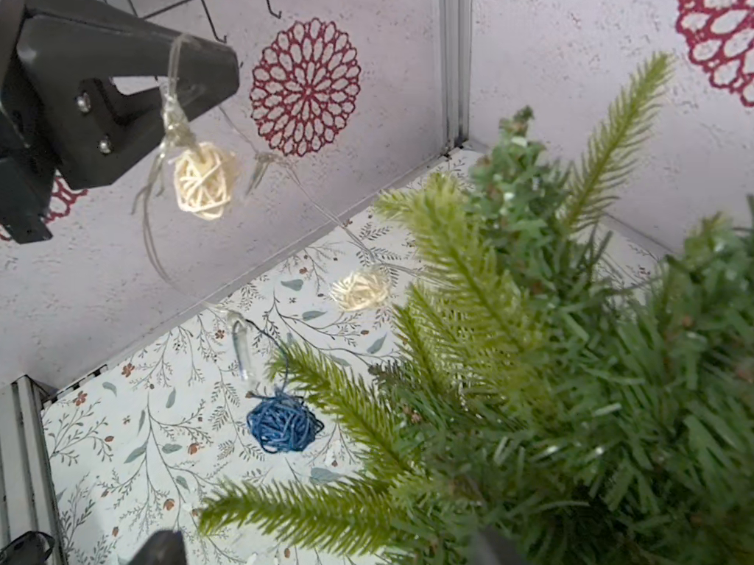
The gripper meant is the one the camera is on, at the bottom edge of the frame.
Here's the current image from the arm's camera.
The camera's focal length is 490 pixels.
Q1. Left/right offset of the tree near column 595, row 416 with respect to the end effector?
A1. Roughly 3.1 in to the right for the tree near column 595, row 416.

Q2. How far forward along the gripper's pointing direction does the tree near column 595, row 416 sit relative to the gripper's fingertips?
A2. Around 2.1 in forward.

